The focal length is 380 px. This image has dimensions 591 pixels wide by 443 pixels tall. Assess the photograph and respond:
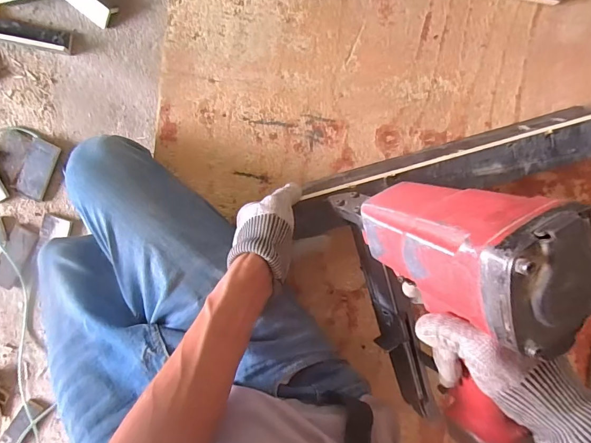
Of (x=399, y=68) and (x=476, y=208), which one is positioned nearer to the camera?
(x=476, y=208)

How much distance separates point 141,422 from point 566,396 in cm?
30.0

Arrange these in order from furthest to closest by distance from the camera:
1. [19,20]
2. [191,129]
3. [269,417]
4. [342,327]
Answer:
[19,20]
[342,327]
[191,129]
[269,417]

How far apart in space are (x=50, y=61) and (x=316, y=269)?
42.80 inches

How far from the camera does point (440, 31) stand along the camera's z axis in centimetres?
50.4

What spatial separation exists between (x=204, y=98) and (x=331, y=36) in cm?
17.8

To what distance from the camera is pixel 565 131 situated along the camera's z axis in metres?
0.476

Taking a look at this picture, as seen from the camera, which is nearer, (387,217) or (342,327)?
(387,217)

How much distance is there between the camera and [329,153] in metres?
0.512

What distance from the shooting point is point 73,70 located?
106.7 centimetres

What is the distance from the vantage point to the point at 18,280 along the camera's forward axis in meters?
1.125

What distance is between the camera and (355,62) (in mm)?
497

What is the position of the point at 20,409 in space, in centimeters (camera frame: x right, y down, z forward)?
(-93.6, 64.2, 116.7)

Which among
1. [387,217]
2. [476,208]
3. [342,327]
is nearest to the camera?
[476,208]

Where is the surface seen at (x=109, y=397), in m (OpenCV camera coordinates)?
(-0.225, 0.211, 0.429)

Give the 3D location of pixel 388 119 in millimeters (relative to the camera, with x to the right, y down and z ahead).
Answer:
(113, -131, 513)

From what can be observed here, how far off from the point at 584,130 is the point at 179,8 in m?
0.493

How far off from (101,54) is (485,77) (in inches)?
40.67

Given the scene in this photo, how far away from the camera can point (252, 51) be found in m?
0.487

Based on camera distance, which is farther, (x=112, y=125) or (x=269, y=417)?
(x=112, y=125)

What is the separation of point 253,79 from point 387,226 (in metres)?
0.290

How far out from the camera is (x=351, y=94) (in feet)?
1.650

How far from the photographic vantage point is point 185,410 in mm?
297
